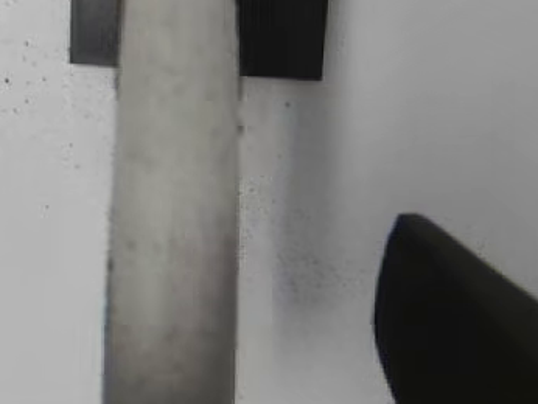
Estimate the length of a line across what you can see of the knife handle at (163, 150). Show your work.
True size ≈ 1.7 cm
Opposite edges: (115, 149), (238, 153)
Size in pixels = sqrt((238 - 115)^2 + (153 - 149)^2) = 123 px
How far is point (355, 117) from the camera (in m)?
0.24
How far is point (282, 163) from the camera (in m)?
0.24
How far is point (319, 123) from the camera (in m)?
0.24
